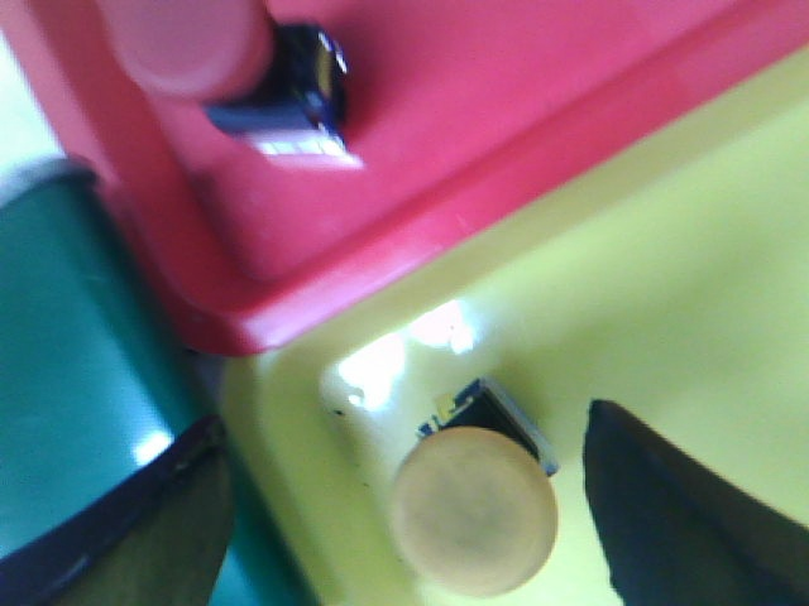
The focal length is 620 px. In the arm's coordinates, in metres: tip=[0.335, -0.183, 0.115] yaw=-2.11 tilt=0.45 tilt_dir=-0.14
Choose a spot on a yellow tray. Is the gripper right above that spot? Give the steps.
Yellow tray: pixel (647, 287)
Spot straight below the gripper: (437, 433)
Error right in the picture ≈ 0.060 m
Error up in the picture ≈ 0.036 m
Picture right, in the arm's axes = (cos(yaw), sin(yaw)) = (cos(-2.11), sin(-2.11)) = (-0.513, -0.858)
Picture up, in the arm's axes = (-sin(yaw), cos(yaw)) = (0.858, -0.513)
Move = error right × picture right + error up × picture up = 0.060 × (-0.513, -0.858) + 0.036 × (0.858, -0.513) = (0.000, -0.070) m
New position = tip + move = (0.335, -0.183) + (0.000, -0.070) = (0.335, -0.253) m
Distance to move = √(0.000² + (-0.070)²) = 0.070 m
Lined up (within 0.02 m)? 0.070 ≥ 0.02, so no
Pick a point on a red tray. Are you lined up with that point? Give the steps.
Red tray: pixel (487, 101)
Spot straight below the gripper: (437, 433)
Error right in the picture ≈ 0.010 m
Error up in the picture ≈ 0.099 m
Picture right, in the arm's axes = (cos(yaw), sin(yaw)) = (cos(-2.11), sin(-2.11)) = (-0.513, -0.858)
Picture up, in the arm's axes = (-sin(yaw), cos(yaw)) = (0.858, -0.513)
Move = error right × picture right + error up × picture up = 0.010 × (-0.513, -0.858) + 0.099 × (0.858, -0.513) = (0.080, -0.059) m
New position = tip + move = (0.335, -0.183) + (0.080, -0.059) = (0.415, -0.242) m
Distance to move = √(0.080² + (-0.059)²) = 0.099 m
Lined up (within 0.02 m)? 0.099 ≥ 0.02, so no
